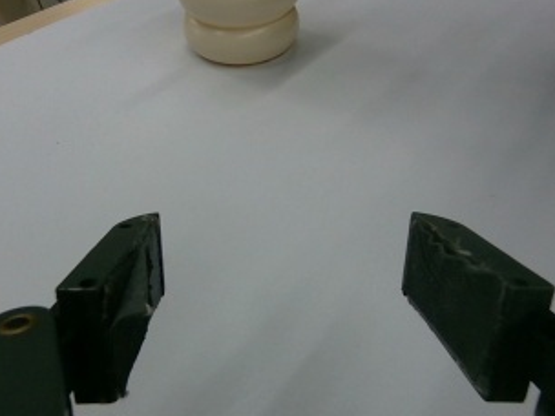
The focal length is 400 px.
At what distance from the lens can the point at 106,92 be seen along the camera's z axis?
315 mm

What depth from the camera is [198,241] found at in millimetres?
219

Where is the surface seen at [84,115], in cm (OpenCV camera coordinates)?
(-14.7, -7.0, 29.4)

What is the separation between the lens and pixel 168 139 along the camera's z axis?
277 mm

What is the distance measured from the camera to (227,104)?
0.31m

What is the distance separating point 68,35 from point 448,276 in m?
0.42

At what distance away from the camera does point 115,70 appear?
0.34 meters

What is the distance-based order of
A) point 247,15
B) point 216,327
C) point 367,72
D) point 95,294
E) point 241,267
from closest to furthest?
1. point 95,294
2. point 216,327
3. point 241,267
4. point 247,15
5. point 367,72

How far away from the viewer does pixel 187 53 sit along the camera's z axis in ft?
1.17

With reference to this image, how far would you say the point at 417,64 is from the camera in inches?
13.74

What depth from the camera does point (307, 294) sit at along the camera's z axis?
19.9 centimetres

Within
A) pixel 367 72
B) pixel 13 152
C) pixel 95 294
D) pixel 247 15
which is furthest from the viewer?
pixel 367 72

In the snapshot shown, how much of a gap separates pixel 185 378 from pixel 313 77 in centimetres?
25.6

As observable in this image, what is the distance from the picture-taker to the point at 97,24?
0.40 metres

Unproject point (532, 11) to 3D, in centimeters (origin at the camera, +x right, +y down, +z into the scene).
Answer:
(26.1, -20.2, 42.2)

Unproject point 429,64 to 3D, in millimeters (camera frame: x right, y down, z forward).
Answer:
(130, -123, 349)

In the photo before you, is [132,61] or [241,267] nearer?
[241,267]

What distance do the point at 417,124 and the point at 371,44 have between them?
0.12 m

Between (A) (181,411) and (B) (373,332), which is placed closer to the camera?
(A) (181,411)

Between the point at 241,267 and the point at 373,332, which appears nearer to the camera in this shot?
the point at 373,332

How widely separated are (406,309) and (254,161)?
0.13 m

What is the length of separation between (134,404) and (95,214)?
115 millimetres

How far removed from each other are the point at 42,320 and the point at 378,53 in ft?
1.18
